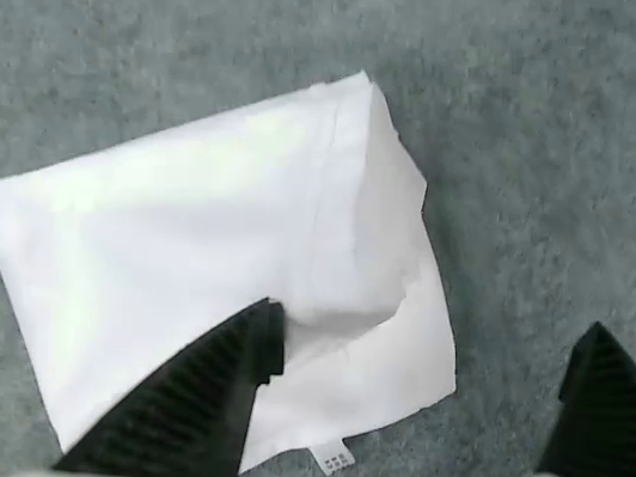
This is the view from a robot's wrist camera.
(1) The point at (613, 280) or the point at (212, 430), farther from camera?
Solution: the point at (613, 280)
(2) What's the z-distance of the white shirt at pixel (203, 251) from the camera?
Solution: 8.1 inches
(3) What depth would a depth sensor at the camera report for the point at (213, 379)?
Solution: 4.1 inches
(4) Of the point at (32, 319) and the point at (166, 407), which is a longer way from the camera?
Solution: the point at (32, 319)
